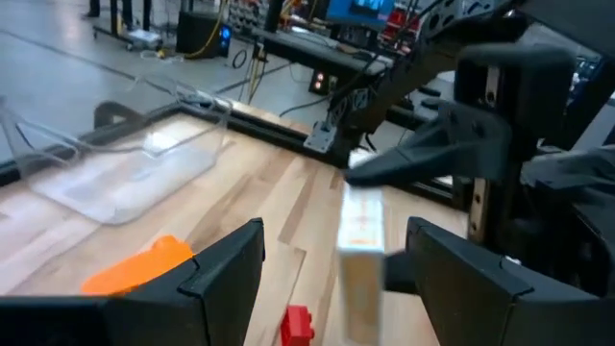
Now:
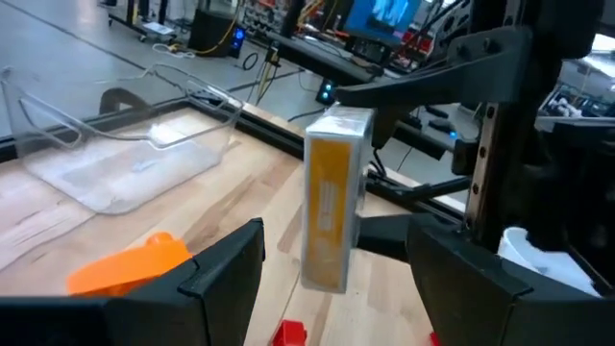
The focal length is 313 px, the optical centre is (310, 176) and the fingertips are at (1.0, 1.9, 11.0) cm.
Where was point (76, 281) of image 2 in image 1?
[90, 289]
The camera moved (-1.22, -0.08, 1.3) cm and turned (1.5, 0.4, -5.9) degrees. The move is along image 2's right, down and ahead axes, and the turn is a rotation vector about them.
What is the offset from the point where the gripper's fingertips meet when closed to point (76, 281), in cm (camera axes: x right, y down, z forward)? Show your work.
Same point in image 1: (90, 289)
Lens distortion: small
Without the rotation = (90, 289) rotated by (-1.5, -0.4, 5.9) degrees = (74, 275)
Parallax in y = 275 − 281 = -6 px, too small to triangulate
Estimated depth ≈ 23.8 cm
Right of the camera ≈ -18.1 cm
Down from the camera ≈ 8.1 cm
From the fingertips = (right, down, depth) − fingertips = (-18.1, 8.1, 23.8) − (1.0, 1.9, 11.0) = (-19.1, 6.2, 12.8) cm
Between the fingers? no
